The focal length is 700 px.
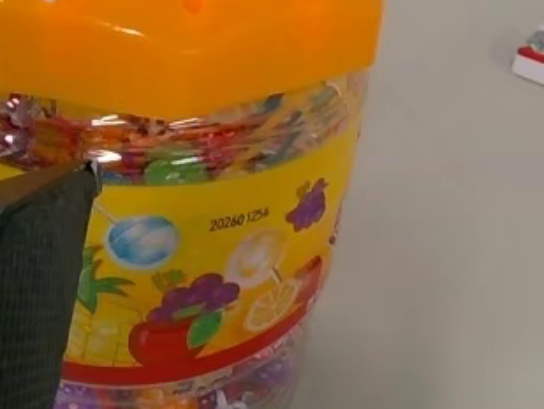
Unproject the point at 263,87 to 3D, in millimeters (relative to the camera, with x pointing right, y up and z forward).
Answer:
(-2, 27, 159)

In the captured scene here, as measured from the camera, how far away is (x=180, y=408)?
236mm

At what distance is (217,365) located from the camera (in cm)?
22.1

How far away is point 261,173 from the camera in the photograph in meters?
0.17

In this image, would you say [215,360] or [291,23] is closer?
[291,23]

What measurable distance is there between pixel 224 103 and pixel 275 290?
0.240 feet

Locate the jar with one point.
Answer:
(145, 237)

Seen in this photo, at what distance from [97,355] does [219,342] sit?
35 millimetres

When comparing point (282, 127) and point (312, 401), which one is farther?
point (312, 401)

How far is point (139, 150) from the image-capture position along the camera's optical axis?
0.16 metres

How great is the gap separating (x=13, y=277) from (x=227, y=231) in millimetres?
108

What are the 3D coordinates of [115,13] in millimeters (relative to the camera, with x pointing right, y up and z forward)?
(-32, 40, 142)

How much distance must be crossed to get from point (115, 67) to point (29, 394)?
3.31 inches

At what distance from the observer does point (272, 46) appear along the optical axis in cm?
15.4

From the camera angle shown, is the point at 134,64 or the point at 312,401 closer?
the point at 134,64

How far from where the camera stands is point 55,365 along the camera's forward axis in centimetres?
8.9

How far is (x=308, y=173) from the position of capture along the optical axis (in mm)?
187

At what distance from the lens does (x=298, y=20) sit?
0.509ft
